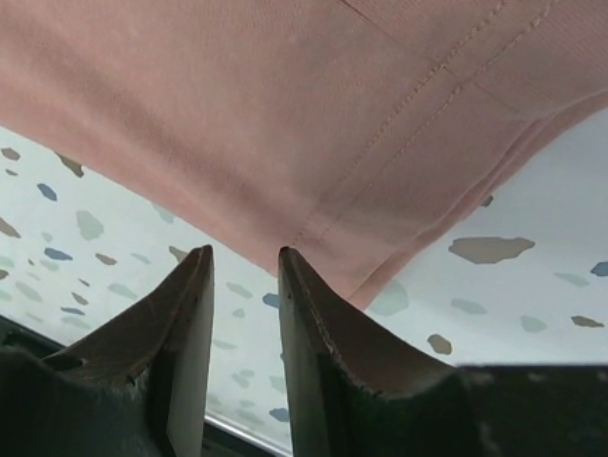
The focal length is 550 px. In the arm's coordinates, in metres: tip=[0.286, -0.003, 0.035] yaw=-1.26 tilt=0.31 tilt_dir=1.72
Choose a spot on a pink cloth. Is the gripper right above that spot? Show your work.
Pink cloth: at (311, 46)
Going straight down, the gripper lands at: (271, 189)
Gap right in the picture ≈ 0.008 m
Gap up in the picture ≈ 0.052 m
Picture right, in the arm's axes = (cos(yaw), sin(yaw)) = (cos(-1.26), sin(-1.26)) = (0.306, -0.952)
Picture up, in the arm's axes = (-sin(yaw), cos(yaw)) = (0.952, 0.306)
Move = gap right * picture right + gap up * picture up = 0.008 * (0.306, -0.952) + 0.052 * (0.952, 0.306) = (0.052, 0.008) m
Target = tip + move = (0.286, -0.003) + (0.052, 0.008) = (0.338, 0.005) m
Length of the move = sqrt(0.052^2 + 0.008^2) = 0.053 m
Lined up (within 0.02 m)? 0.053 >= 0.02, so no
